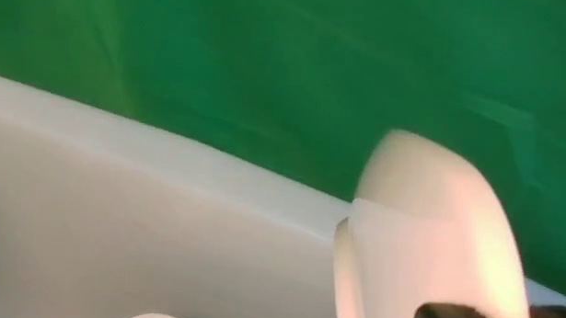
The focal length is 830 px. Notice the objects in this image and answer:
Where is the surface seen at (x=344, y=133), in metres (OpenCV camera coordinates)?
(0.027, -0.011, 0.372)

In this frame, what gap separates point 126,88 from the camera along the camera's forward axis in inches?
14.10

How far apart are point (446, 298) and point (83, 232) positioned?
0.250 metres

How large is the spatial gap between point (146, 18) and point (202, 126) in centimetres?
5.8

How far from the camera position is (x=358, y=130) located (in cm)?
37.0

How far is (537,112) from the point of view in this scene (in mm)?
360

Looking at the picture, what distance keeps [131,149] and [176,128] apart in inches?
1.26

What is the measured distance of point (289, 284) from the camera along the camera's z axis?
1.241ft

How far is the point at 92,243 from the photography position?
36.2 centimetres

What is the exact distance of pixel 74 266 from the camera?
0.373 metres

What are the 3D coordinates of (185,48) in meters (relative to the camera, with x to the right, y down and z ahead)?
(-0.041, -0.046, 0.345)

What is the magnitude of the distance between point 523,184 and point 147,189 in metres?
0.169

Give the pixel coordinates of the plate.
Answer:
(427,219)

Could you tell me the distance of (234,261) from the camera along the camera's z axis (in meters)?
0.369

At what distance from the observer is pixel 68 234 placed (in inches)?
14.12
